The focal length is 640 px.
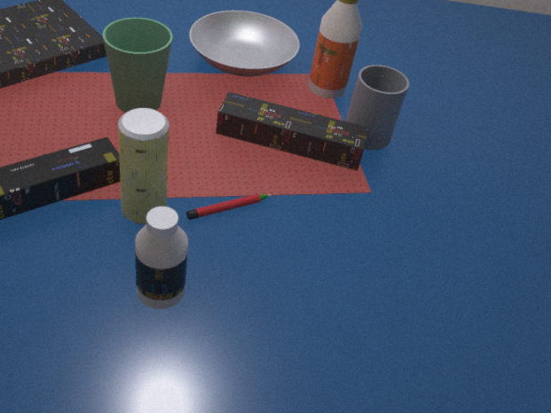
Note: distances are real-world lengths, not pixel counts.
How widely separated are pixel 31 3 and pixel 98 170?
16.64 inches

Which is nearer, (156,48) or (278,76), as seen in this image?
(156,48)

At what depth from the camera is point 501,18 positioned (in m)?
1.248

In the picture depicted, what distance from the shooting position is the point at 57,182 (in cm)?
72.7

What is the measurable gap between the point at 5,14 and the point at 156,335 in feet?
2.042

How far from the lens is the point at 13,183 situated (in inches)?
27.79

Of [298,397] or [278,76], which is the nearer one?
[298,397]

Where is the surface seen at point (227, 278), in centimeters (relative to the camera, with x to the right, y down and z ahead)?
(-5.3, 8.0, 70.4)

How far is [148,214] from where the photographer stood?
1.980ft

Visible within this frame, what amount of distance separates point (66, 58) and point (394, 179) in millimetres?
504

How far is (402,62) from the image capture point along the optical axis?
1082mm

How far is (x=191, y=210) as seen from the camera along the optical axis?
2.479 feet

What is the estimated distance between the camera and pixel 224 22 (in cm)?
104.3

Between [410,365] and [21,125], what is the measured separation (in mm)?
573

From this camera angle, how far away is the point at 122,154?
2.218 feet

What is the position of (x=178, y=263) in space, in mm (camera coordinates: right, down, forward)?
(-95, 56, 624)

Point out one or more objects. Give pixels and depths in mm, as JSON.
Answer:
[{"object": "bowl", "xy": [244, 42], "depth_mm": 1049}, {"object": "book", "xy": [6, 46], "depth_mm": 916}, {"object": "box", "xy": [35, 183], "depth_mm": 712}, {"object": "bottle", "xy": [336, 45], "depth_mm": 914}]
